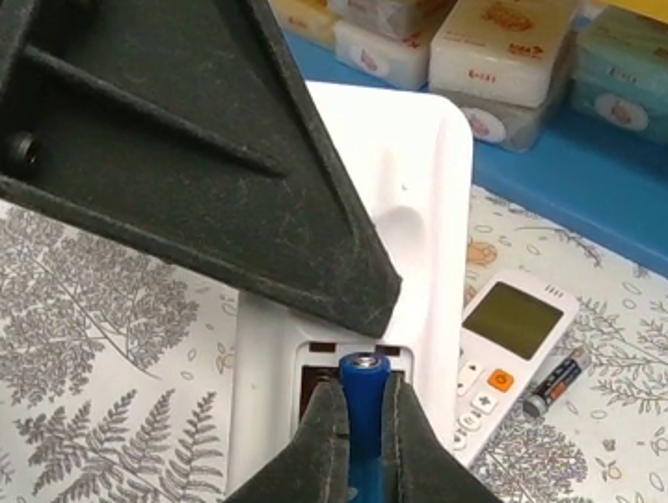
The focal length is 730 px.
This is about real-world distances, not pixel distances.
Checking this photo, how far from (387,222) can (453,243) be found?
16 mm

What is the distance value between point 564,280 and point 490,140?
0.10 m

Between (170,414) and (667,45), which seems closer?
(170,414)

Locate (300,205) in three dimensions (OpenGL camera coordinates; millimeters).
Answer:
(-6, 8, -140)

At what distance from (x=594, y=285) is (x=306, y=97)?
28.3cm

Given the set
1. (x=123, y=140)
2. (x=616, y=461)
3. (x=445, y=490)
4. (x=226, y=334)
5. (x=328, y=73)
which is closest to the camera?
(x=445, y=490)

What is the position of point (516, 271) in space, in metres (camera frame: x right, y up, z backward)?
(0.091, -0.010, -0.361)

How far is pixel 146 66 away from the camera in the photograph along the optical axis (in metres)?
0.14

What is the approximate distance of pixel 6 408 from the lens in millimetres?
339

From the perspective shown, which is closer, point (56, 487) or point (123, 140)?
point (123, 140)

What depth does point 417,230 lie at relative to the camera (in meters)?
0.15

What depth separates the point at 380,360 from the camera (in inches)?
5.64

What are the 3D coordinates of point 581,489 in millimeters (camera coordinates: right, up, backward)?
(105, -101, -298)

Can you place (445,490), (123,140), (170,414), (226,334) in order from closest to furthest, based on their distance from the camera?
(445,490) < (123,140) < (170,414) < (226,334)

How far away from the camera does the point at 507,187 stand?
423mm

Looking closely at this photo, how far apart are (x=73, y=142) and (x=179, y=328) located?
243 mm

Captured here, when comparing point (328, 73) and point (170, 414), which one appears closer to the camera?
point (170, 414)

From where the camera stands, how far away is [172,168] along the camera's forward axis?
137 mm

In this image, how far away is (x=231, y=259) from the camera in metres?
0.14

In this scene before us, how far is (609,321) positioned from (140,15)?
0.29 m

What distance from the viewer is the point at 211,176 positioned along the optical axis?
0.454ft

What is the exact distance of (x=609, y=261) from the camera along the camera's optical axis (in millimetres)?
390

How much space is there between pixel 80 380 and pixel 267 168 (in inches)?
9.76
